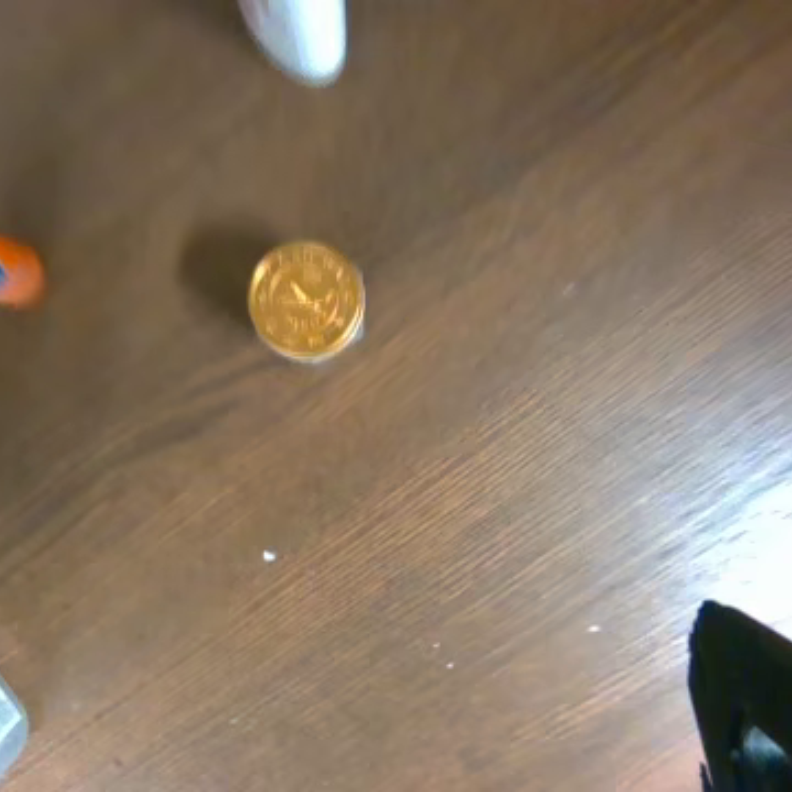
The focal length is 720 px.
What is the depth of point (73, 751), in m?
0.31
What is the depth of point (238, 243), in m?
0.30
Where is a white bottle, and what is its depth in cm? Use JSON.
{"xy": [302, 58], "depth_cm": 27.2}
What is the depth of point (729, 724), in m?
0.08
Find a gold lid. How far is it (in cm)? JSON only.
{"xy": [306, 282], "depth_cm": 24.3}
